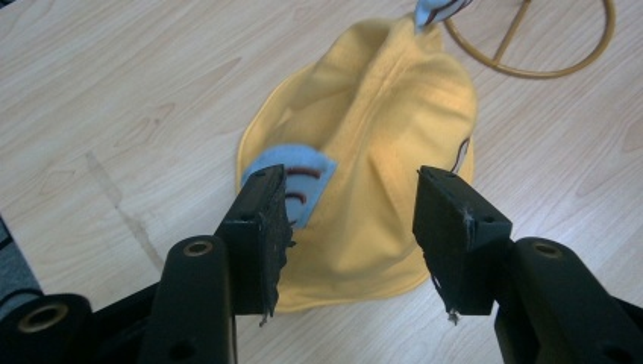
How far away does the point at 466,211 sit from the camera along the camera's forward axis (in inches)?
2.98

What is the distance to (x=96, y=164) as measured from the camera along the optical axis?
0.273 m

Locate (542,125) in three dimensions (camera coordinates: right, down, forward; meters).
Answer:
(0.188, -0.048, 0.276)

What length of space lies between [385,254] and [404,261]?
4.5 centimetres

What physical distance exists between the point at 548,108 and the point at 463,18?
0.368 ft

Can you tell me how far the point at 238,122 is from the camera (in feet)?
0.926

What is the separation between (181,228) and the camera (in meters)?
0.259

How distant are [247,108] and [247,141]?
33mm

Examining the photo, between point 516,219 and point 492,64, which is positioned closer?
point 516,219

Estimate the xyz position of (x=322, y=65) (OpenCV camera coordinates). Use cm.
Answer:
(0.1, -7.4, 21.1)

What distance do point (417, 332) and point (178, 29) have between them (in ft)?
1.093

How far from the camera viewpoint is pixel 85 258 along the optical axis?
253 millimetres

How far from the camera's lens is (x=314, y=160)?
147 mm

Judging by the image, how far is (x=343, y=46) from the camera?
0.205 m

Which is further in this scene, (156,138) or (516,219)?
(156,138)

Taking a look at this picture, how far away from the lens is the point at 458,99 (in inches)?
7.08

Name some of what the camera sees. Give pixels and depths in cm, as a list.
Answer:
- hat (379, 152): 17.4 cm

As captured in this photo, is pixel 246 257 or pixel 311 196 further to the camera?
pixel 311 196
